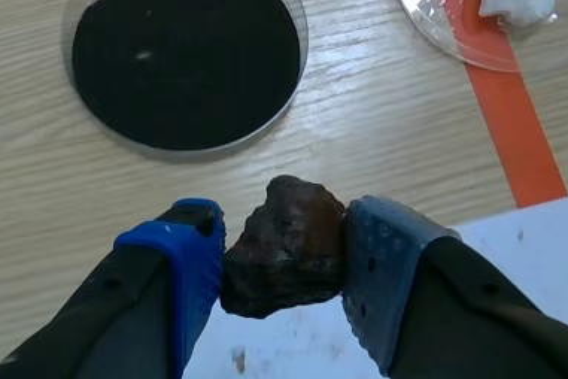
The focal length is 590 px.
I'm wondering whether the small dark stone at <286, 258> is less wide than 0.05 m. Yes
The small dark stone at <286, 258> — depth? 5.3 in
